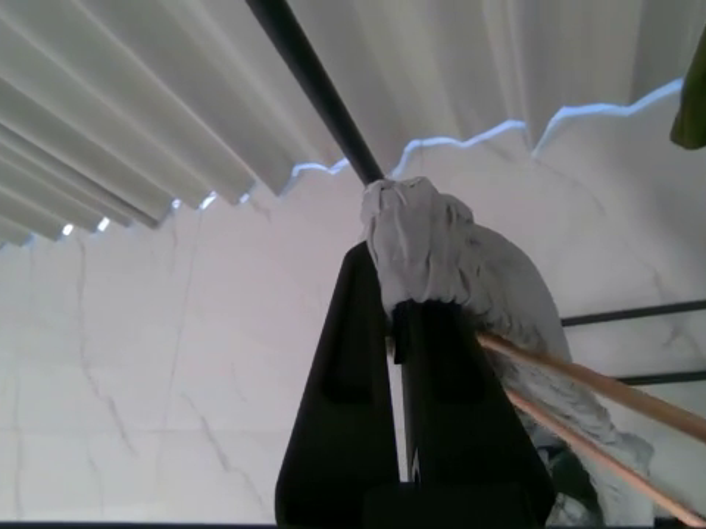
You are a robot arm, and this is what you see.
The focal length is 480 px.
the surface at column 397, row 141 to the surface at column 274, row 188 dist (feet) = 1.4
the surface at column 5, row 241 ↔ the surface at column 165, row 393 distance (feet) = 4.1
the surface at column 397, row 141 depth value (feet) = 4.6
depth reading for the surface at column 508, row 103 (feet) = 4.1
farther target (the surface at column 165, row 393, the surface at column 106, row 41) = surface at column 165, row 393
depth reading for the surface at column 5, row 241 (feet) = 6.8
